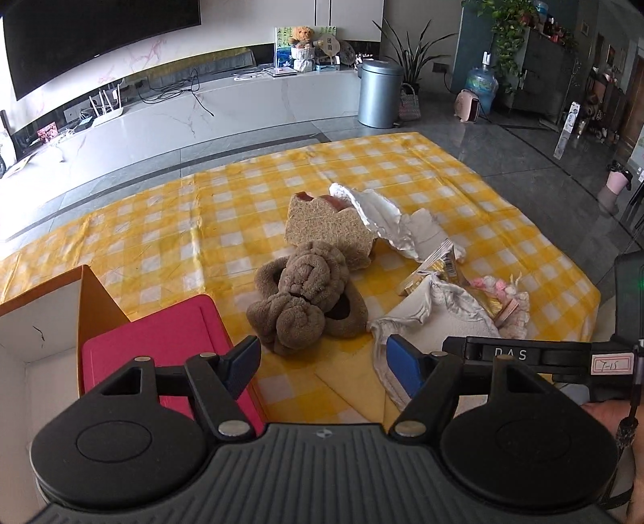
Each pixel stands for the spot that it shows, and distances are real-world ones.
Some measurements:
What is the direct line distance between pixel x=304, y=291 and pixel x=335, y=92? No need to be exact.

Approximately 165 cm.

Based on this photo, what's the distance between pixel x=173, y=167 and pixel x=67, y=296? No need to be exact.

roughly 128 cm

What depth would a depth sensor at the camera report for pixel x=67, y=296? No need to be exact.

Roughly 22 cm from the viewpoint.

Please determine whether pixel x=399, y=322 is closer to the camera than pixel x=457, y=152. Answer yes or no.

Yes.

depth of pixel x=335, y=92
No need to be exact.

The depth is 155 cm.

From where the camera sits, does pixel x=173, y=167 lie nearer than pixel x=351, y=382? Answer yes or no.

No.

